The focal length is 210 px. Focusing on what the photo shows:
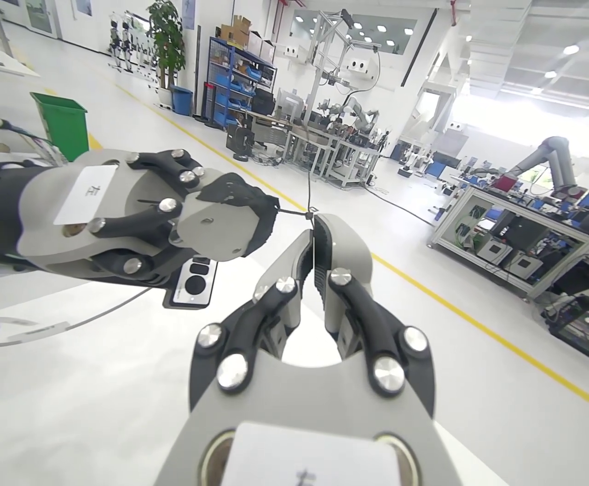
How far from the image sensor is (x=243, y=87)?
411.6cm

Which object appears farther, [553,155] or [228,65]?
[228,65]

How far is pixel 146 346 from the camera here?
33.2 centimetres

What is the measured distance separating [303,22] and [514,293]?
24.764 ft

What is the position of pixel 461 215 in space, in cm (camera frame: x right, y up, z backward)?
(196.7, 15.5, -270.0)

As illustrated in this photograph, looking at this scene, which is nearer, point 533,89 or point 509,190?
point 509,190

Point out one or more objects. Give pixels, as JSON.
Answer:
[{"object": "green bin", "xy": [61, 130]}, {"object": "strap", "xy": [308, 176]}]

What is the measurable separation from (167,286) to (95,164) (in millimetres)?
109

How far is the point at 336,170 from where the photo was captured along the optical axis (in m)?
4.037

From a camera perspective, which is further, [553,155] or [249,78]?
[249,78]

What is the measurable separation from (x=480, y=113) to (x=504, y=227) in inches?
156.00

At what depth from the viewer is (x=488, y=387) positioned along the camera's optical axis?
1.289 m

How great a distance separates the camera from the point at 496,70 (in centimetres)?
457.0

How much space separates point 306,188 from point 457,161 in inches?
179.75

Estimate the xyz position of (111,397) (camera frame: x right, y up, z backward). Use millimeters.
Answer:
(-265, -225, -270)

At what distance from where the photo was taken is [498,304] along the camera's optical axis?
7.036 feet

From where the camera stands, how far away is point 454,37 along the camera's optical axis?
15.150 ft

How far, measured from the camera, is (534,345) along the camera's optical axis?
5.787ft
